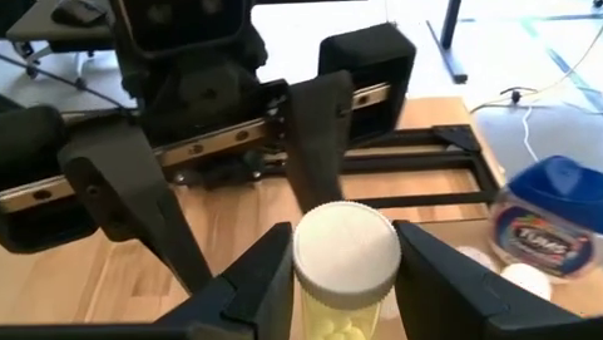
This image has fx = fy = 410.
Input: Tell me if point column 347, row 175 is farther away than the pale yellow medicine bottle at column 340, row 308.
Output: yes
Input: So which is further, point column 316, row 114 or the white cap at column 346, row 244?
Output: point column 316, row 114
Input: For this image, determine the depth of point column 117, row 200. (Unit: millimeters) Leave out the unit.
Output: 141
